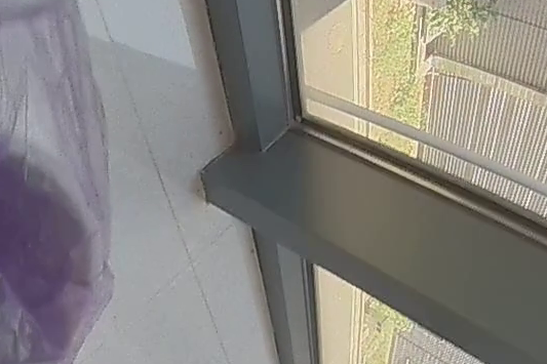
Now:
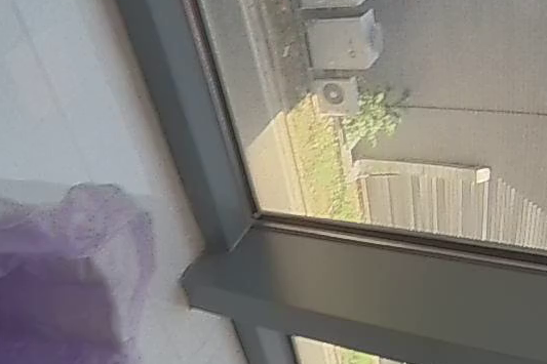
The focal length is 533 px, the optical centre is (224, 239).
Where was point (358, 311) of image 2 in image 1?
[383, 256]
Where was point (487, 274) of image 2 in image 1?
[527, 249]
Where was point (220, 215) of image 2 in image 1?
[256, 111]
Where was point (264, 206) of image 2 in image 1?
[309, 107]
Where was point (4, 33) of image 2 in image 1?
out of view
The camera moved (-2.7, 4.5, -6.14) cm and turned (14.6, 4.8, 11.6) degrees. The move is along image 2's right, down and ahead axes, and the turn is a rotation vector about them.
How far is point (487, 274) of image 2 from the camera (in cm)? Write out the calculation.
Same point in image 1: (527, 249)
Lens distortion: too large to triangulate
Depth by eye ≈ 61.9 cm
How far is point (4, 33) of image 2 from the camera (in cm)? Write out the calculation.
Same point in image 1: out of view, so can't triangulate
Depth by eye ≈ 49.4 cm
